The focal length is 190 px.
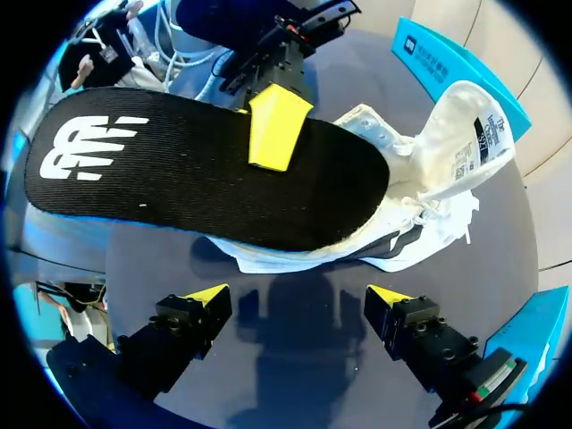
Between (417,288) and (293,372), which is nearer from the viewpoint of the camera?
(293,372)

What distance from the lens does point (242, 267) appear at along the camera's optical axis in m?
0.180

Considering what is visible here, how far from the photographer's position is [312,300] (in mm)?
179

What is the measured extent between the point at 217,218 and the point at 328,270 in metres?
0.141

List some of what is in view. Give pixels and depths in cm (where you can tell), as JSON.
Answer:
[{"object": "insole", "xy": [179, 170], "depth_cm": 6.1}, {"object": "shoe", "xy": [420, 192]}]

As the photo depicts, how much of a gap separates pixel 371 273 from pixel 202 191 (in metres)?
0.178

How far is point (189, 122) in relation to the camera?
0.199ft

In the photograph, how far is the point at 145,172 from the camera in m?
0.051

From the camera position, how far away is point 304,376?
0.153 m

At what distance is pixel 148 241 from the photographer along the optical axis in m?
0.200

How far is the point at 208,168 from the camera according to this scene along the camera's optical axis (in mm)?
70

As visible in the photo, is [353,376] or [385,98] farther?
[385,98]

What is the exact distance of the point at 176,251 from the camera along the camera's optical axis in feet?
0.643

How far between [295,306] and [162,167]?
0.557 ft

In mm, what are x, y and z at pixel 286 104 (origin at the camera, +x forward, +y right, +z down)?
(77, -6, -55)

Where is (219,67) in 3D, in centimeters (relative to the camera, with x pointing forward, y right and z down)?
(11.1, -6.8, -13.1)

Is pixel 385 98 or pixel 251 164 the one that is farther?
pixel 385 98

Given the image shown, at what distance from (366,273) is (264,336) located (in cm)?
12.8
